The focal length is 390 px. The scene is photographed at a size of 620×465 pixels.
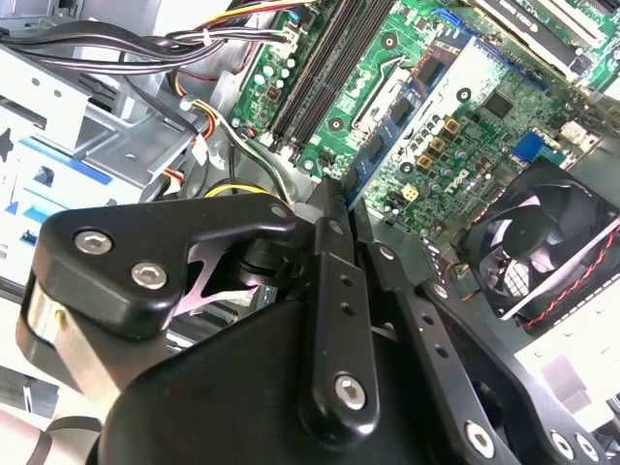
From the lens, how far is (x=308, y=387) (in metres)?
0.065

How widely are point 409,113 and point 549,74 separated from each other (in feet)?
0.520

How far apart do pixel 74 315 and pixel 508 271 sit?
0.866ft

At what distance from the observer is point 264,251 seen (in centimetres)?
11.3

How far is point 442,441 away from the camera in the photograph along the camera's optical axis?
0.217ft

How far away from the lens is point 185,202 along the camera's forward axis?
10.1 cm

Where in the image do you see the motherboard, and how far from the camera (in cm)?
(455, 108), 31.3 cm

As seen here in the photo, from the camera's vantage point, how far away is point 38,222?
20.3 centimetres

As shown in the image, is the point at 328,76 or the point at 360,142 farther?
the point at 360,142

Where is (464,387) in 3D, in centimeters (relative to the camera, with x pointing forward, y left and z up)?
(7.8, -3.2, -3.2)

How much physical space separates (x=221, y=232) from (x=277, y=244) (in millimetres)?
21

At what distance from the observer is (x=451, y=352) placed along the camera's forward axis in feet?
0.287

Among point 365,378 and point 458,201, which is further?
point 458,201

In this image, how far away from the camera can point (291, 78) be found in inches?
11.85

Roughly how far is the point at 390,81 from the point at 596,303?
0.675 ft

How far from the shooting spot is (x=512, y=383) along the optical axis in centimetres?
9.3

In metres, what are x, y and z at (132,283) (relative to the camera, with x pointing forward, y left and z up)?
(0.071, 0.033, -0.010)

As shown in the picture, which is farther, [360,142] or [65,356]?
[360,142]
